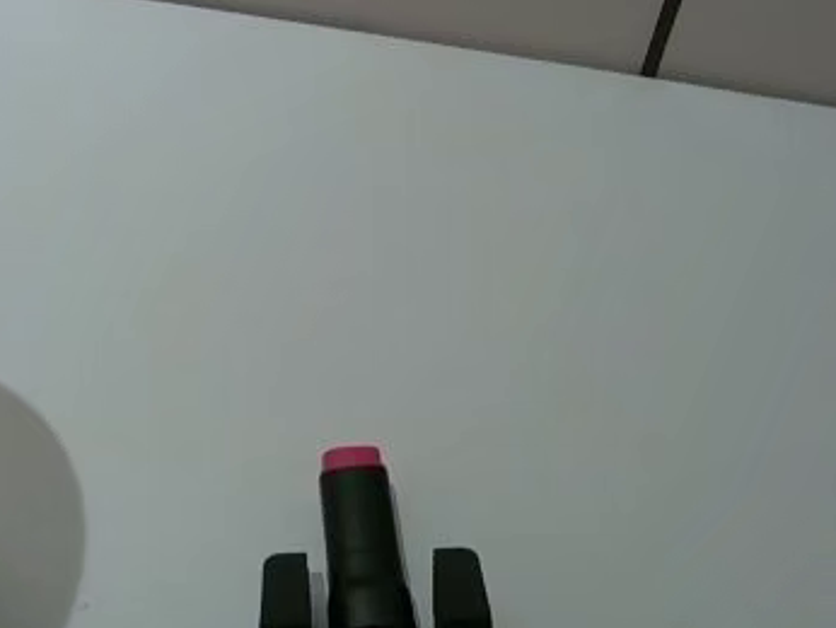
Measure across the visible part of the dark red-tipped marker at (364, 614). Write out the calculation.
Physical size ≈ 1.3 cm
Edge pixels: (329, 620), (410, 608)
Size in the image = √((410 - 329)² + (620 - 608)²) = 82 px
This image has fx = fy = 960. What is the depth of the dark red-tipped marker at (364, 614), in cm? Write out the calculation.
Distance from the camera = focal length · physical size / size in the image = 960 · 1.3 / 82 = 15.2 cm
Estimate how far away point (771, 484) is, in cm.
20.2
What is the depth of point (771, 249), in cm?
23.7
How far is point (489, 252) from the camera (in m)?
0.235
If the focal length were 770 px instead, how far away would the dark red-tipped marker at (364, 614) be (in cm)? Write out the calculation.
Distance from the camera = focal length · physical size / size in the image = 770 · 1.3 / 82 = 12.2 cm
